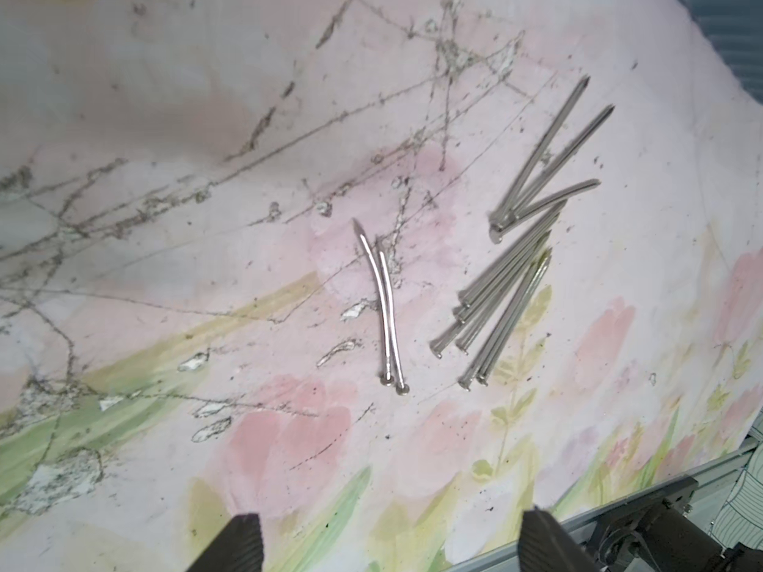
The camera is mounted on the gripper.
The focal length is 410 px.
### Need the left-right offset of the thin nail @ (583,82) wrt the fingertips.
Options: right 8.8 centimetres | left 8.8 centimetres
right 8.8 centimetres

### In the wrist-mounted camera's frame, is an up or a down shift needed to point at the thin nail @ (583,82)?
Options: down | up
up

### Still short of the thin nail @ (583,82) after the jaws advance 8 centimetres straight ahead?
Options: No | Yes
Yes

